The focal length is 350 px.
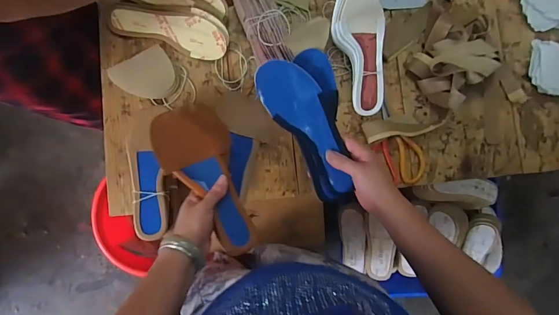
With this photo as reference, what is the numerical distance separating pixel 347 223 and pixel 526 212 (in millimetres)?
883

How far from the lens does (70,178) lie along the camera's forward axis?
137.5 cm

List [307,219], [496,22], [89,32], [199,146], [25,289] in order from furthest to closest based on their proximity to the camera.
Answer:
1. [25,289]
2. [307,219]
3. [496,22]
4. [89,32]
5. [199,146]

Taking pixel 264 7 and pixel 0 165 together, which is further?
pixel 0 165

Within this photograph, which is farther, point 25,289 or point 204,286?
point 25,289

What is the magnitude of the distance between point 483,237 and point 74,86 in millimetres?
1251

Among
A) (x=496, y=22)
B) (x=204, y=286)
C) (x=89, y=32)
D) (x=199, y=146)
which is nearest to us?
(x=199, y=146)

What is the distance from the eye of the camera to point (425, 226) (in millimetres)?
473

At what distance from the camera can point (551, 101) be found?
0.788 meters

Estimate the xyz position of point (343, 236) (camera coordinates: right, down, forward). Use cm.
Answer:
(22.1, 27.4, 122.9)

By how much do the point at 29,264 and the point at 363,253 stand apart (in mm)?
1220

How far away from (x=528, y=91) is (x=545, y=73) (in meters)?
0.048

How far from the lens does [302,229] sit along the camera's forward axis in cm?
95.3

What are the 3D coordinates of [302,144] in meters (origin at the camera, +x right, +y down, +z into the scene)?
(0.035, -0.020, 0.541)

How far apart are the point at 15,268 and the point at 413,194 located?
145.9cm

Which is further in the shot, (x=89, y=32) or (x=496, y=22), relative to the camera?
(x=496, y=22)

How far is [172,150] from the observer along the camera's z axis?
0.545 metres

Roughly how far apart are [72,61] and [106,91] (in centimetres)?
11.0

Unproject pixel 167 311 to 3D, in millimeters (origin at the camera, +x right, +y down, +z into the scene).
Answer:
(-136, 187, 431)

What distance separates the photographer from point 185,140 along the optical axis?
553 millimetres

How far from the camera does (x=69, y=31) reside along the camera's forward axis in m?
0.686

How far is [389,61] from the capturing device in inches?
29.56

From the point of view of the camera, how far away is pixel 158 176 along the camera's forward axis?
591 millimetres
